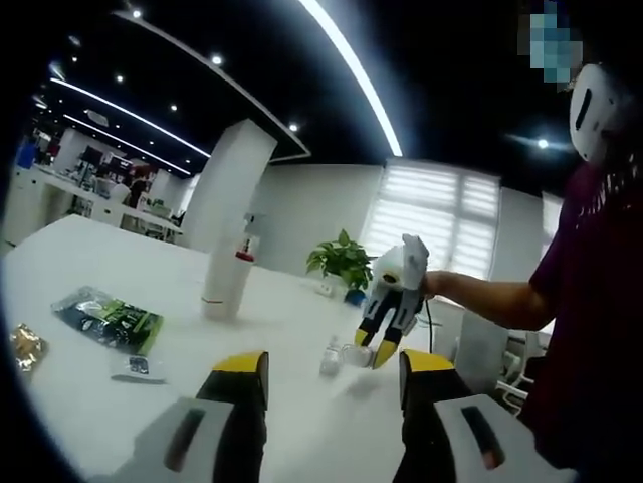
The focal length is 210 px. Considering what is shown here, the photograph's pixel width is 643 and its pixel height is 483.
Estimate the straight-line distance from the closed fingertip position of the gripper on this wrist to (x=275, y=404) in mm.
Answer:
124

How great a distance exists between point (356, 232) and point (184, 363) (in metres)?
2.67

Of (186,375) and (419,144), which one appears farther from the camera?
(419,144)

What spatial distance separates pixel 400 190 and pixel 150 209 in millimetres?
4049

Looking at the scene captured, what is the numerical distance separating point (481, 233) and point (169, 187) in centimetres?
691.3

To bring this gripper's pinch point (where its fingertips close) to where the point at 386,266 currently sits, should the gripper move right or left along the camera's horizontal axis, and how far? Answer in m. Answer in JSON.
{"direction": "right", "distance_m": 0.084}

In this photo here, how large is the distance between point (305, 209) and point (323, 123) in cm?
135.0

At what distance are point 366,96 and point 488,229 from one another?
2.04 metres

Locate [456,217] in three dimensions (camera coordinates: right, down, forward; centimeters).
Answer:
(155.8, -43.9, 226.9)

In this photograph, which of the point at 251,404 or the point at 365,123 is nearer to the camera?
the point at 251,404

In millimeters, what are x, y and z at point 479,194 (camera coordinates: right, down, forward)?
(1925, -757, 2171)

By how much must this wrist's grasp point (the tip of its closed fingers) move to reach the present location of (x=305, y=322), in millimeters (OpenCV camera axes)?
(-59, 123, 390)

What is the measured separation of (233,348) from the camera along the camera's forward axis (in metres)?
0.26

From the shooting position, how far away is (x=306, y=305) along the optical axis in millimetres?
727

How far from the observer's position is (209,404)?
0.05 meters

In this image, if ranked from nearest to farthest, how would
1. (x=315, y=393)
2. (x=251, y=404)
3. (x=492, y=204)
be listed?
(x=251, y=404)
(x=315, y=393)
(x=492, y=204)

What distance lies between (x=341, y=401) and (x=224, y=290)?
254mm

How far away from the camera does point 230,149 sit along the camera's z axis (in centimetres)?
236.5

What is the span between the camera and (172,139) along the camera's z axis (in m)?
3.56

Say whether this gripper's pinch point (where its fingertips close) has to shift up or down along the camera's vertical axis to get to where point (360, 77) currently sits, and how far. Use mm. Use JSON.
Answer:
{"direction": "up", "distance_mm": 1590}

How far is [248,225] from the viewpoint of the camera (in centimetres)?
367.7

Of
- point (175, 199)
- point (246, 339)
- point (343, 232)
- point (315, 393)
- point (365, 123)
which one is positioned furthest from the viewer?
point (175, 199)

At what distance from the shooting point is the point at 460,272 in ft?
6.96

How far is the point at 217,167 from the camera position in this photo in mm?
2366

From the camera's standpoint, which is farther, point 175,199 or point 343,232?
point 175,199

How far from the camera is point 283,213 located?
338.1cm

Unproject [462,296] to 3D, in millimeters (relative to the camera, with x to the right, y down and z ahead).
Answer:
(241, 78, 328)
